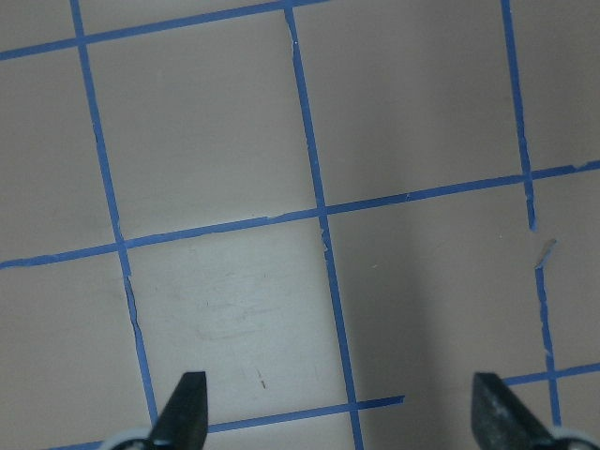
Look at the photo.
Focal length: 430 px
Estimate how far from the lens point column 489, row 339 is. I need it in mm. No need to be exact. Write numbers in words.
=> five hundred eighteen millimetres
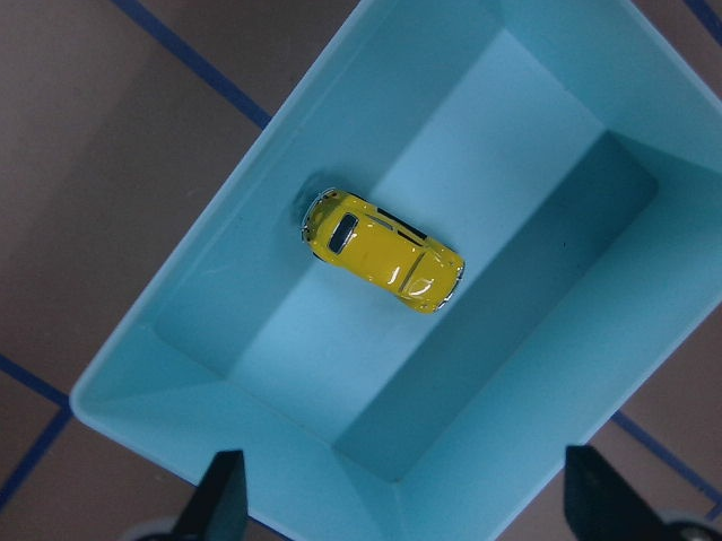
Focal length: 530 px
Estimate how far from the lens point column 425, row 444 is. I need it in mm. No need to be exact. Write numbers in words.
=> four hundred one millimetres
